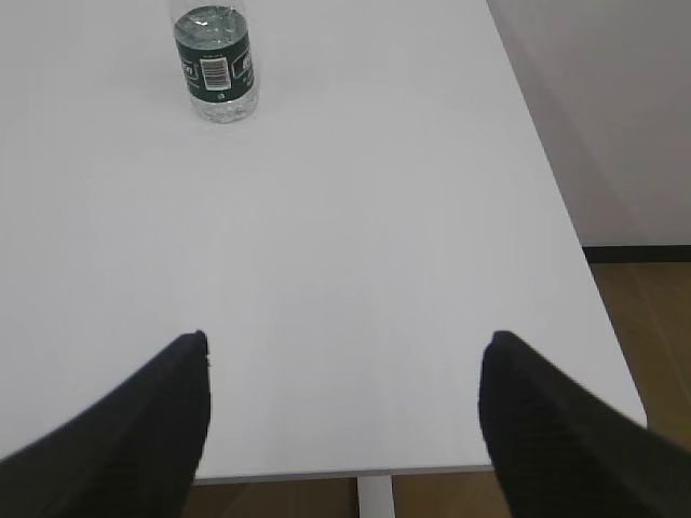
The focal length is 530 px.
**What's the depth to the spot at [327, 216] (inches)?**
16.8in.

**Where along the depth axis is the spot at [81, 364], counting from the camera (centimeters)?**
34.5cm from the camera.

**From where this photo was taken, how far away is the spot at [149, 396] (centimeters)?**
I'd estimate 8.9cm.

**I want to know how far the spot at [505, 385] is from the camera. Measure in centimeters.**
Its depth is about 10.4cm.

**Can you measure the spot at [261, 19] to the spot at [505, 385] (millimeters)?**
Straight line: 564mm.

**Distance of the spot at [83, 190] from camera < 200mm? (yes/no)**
no

